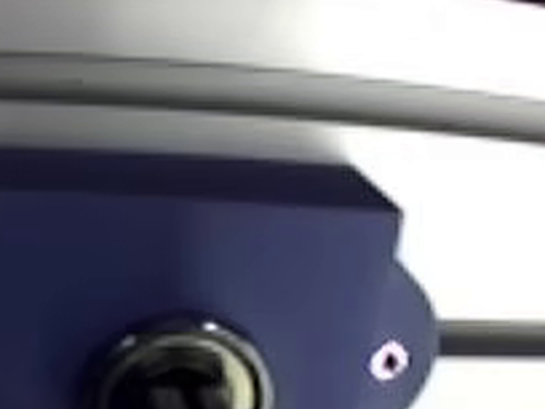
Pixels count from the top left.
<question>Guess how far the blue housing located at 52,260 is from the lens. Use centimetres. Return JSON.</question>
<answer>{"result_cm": 16.6}</answer>
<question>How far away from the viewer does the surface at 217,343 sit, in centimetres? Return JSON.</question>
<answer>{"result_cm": 17.6}</answer>
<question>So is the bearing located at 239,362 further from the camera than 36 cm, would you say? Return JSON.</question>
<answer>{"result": false}</answer>
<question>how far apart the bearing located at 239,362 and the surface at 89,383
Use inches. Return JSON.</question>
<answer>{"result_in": 1.0}</answer>
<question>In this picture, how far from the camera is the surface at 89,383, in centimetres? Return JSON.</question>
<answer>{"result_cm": 17.5}</answer>
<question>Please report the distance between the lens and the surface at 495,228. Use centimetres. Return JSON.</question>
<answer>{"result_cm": 21.8}</answer>
